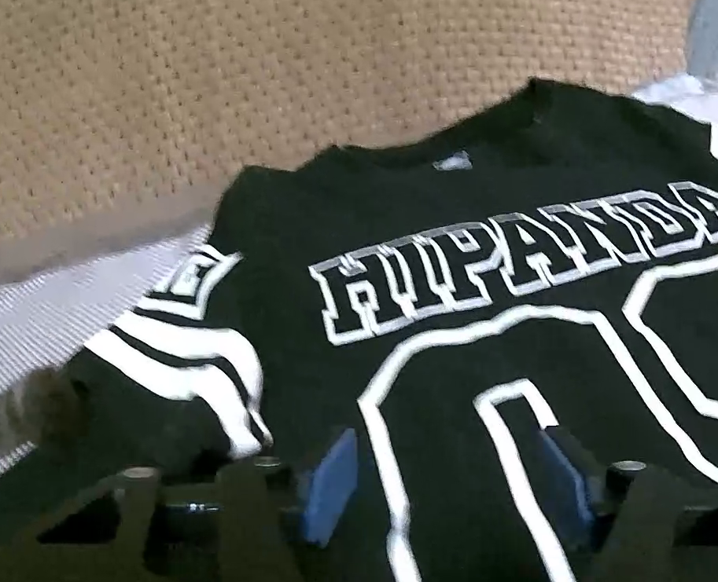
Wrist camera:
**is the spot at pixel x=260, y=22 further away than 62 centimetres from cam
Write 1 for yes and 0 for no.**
0

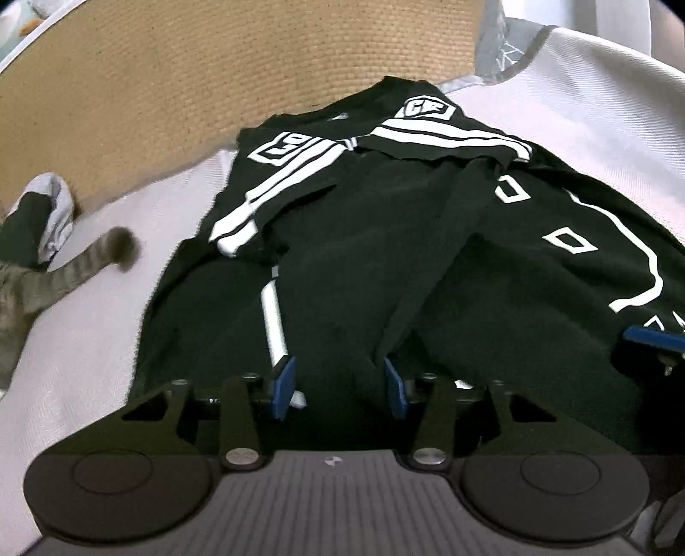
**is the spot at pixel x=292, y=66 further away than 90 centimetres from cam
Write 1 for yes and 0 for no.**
0

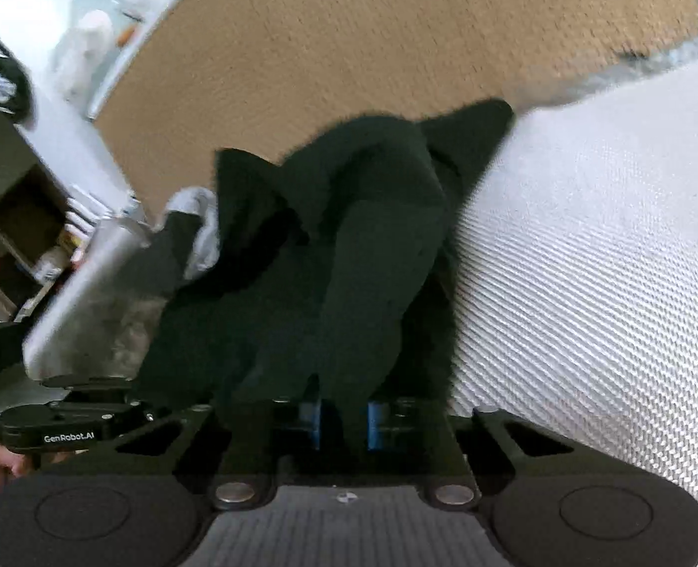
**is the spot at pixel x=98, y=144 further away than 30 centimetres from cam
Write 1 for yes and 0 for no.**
1

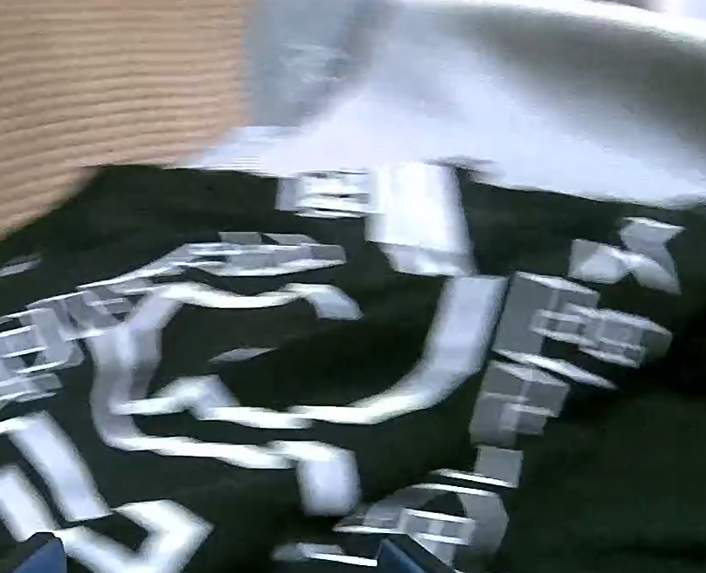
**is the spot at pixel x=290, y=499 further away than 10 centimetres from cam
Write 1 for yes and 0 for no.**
1

